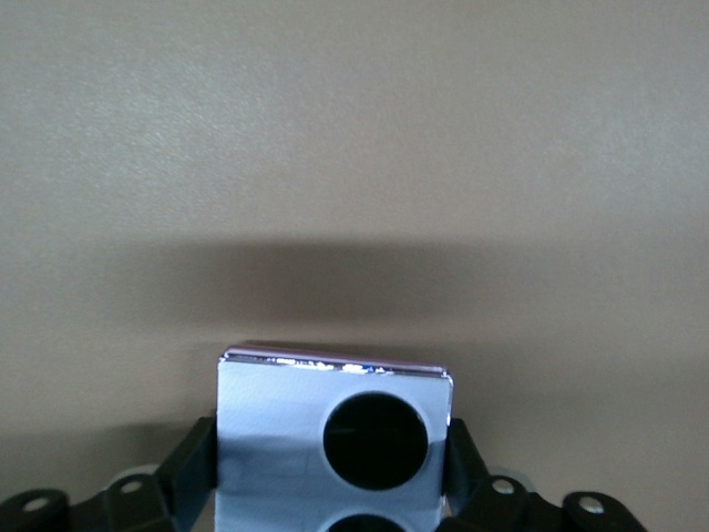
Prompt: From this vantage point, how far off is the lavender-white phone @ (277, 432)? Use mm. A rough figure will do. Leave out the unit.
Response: 134

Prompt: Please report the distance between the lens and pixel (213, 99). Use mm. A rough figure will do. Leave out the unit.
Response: 136

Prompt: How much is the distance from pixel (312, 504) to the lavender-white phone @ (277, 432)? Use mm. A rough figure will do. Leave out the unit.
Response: 26

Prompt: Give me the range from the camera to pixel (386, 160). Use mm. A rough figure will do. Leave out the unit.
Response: 150

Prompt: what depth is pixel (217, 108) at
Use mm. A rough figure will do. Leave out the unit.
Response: 137

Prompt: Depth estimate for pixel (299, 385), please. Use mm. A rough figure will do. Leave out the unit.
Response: 134

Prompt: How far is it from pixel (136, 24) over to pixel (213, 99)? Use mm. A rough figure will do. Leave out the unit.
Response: 30

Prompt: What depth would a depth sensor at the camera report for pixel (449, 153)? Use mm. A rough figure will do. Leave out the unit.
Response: 152

